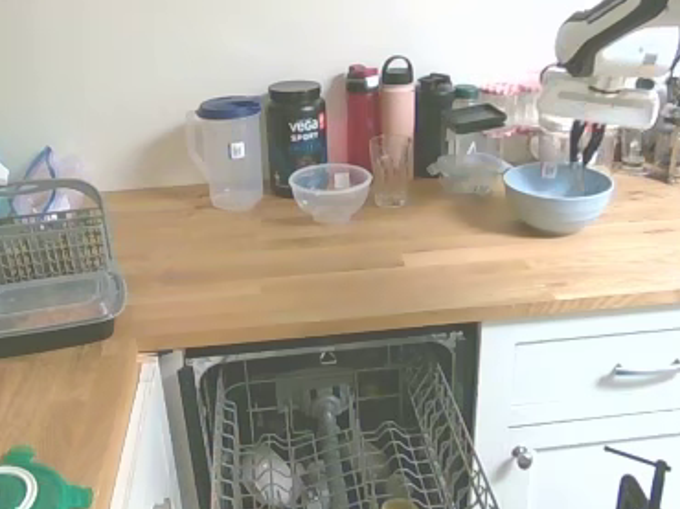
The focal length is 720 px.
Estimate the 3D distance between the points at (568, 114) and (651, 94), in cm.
13.2
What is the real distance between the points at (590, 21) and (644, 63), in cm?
11.5
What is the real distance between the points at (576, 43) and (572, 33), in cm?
1.7
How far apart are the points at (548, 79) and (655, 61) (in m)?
0.200
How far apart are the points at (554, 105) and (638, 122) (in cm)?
14.4
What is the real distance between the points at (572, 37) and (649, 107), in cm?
25.7
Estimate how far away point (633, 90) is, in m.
1.213
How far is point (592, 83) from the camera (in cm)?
121.2
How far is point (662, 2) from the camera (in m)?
0.909
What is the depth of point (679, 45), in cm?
106.6
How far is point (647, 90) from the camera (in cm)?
120.1
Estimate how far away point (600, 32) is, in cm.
102.0
